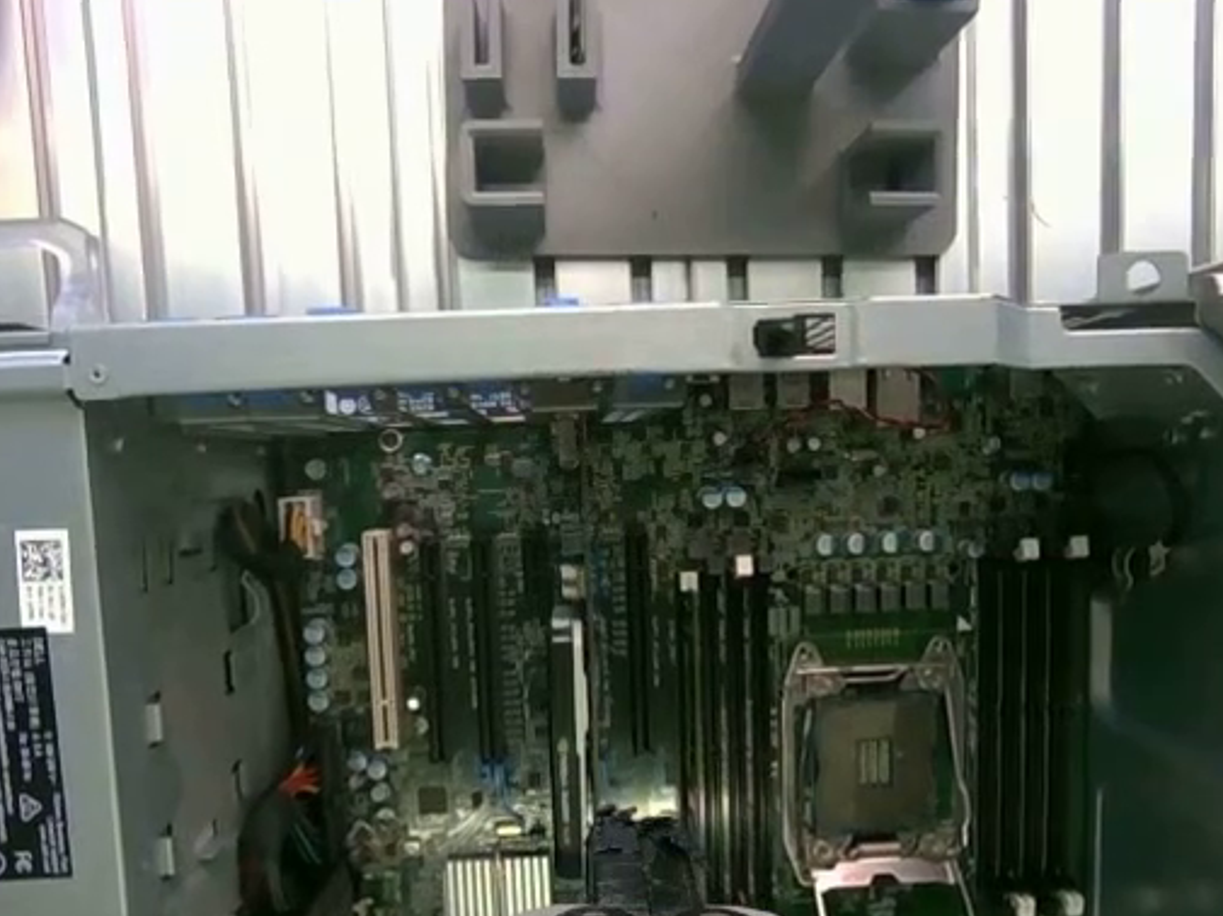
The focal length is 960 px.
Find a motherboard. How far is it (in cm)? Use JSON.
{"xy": [659, 643], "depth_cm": 39.1}
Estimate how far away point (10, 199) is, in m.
0.388
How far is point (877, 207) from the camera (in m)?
0.359
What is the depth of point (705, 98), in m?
0.387
